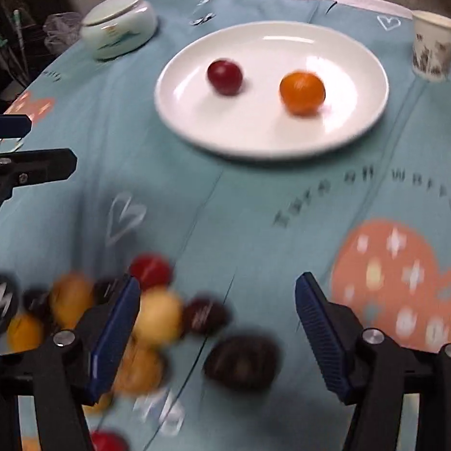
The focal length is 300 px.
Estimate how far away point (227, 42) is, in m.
0.36
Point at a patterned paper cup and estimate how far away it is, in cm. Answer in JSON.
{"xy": [434, 47], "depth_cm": 24.9}
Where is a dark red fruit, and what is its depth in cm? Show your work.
Position in the image: (225, 77)
Opposite edges: (207, 69), (242, 85)
Span in the image = √((242 − 207)² + (85 − 69)²) = 38 px
Actual span ≈ 4.1 cm
Depth = focal length × actual span ÷ span in the image = 300 × 4.1 ÷ 38 = 32.4 cm
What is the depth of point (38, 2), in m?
1.07
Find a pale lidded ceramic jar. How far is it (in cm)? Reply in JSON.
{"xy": [120, 25], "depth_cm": 39.0}
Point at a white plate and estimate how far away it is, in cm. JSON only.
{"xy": [272, 139], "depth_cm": 27.2}
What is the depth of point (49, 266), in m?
0.25
